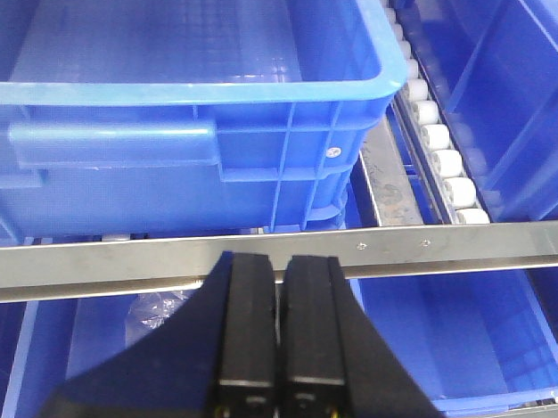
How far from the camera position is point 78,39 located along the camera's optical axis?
0.482 meters

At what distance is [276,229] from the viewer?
1.178ft

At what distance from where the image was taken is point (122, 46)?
48.2 cm

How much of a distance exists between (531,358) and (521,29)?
0.654m

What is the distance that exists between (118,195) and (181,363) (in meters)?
0.243

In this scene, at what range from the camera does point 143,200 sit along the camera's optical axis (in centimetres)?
30.7

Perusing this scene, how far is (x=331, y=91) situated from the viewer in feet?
0.773

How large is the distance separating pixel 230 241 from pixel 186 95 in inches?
6.07

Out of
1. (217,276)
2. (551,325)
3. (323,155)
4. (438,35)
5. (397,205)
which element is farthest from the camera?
(551,325)

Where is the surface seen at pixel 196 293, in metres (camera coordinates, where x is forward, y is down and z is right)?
(0.100, 0.019, -0.019)

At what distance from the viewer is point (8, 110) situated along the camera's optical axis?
0.219 meters

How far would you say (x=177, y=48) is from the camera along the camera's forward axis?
0.488 meters

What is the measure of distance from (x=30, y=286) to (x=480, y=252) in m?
0.407

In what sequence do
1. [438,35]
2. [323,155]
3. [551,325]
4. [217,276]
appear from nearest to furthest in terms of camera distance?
1. [217,276]
2. [323,155]
3. [438,35]
4. [551,325]

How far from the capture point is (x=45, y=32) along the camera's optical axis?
48.4 cm

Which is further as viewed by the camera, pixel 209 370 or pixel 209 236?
pixel 209 236

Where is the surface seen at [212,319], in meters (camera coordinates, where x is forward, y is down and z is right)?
(0.091, 0.022, -0.014)

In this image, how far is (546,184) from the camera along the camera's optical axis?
350 millimetres

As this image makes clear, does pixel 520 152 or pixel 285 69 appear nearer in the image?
pixel 520 152

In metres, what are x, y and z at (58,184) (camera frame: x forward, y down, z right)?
(0.282, -0.016, -0.142)

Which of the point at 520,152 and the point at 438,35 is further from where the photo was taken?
the point at 438,35

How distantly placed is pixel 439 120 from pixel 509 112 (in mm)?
118

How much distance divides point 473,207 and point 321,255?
156mm
